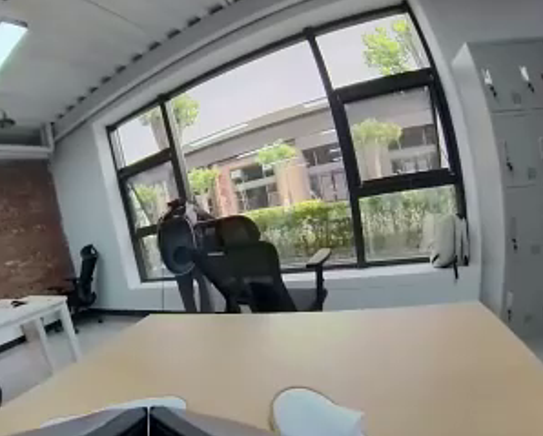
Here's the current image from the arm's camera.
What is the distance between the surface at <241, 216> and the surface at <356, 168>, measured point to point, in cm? 157.8 centimeters
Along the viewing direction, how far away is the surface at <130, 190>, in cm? 313.2 centimeters
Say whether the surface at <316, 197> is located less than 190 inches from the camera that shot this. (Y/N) Y
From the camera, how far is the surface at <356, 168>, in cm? 251.0 centimeters
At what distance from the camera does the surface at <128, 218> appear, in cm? 311.6 centimeters
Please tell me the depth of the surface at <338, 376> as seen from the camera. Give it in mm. 449 millimeters
